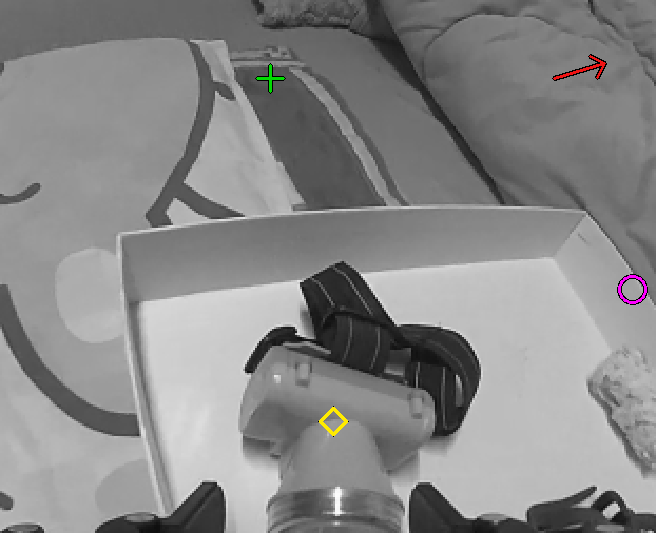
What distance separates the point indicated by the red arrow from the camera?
About 41.5cm.

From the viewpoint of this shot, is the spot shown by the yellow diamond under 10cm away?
No.

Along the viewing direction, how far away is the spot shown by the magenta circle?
About 32.8cm.

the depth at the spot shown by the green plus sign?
About 43.5cm.

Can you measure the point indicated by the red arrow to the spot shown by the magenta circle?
About 22.3cm.

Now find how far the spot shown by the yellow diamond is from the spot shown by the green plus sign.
About 32.9cm.

